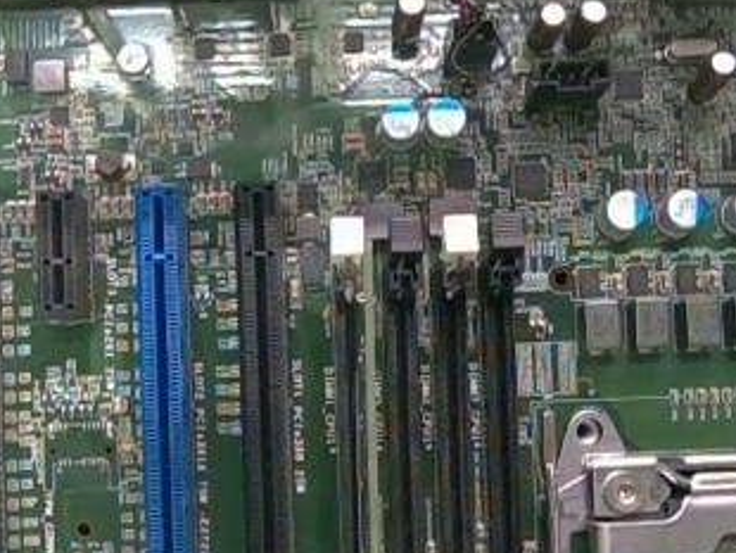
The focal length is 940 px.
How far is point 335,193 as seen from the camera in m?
0.202

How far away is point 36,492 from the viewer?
0.191 meters

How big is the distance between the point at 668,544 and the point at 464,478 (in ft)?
0.142

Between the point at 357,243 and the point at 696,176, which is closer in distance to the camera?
the point at 357,243

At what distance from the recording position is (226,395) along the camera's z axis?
19.5 cm

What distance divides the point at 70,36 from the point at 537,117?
4.00 inches

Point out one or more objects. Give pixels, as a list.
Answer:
- ram (378, 504)

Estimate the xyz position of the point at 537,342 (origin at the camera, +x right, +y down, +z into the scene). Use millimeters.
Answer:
(36, 14, 198)

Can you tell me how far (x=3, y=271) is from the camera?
0.649ft

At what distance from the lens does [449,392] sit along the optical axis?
0.195 meters

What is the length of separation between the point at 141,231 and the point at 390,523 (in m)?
0.079

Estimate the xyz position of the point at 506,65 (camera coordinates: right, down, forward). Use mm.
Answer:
(29, -44, 208)

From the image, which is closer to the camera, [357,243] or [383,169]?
[357,243]

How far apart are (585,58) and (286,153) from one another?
0.215 ft

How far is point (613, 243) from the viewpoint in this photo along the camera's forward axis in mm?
202

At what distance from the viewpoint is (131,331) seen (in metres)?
0.197

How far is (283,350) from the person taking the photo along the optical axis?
195 millimetres
